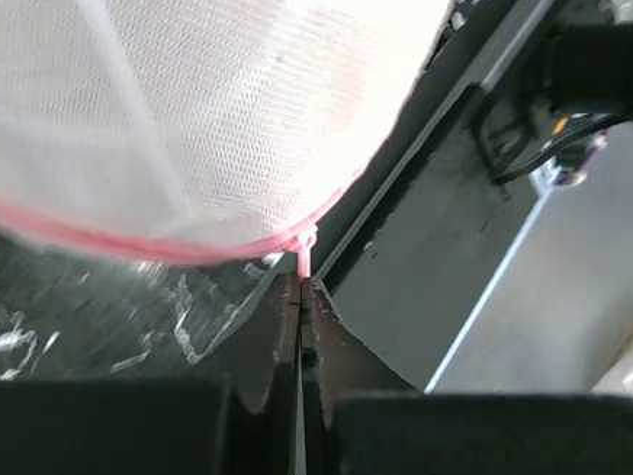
The distance between the lens and the spot at pixel (246, 347) is 95 mm.
In the depth comparison of the spot at pixel (559, 283) and the spot at pixel (600, 28), the closer one is the spot at pixel (600, 28).
The camera is separated from the spot at pixel (491, 186) by 393 mm.
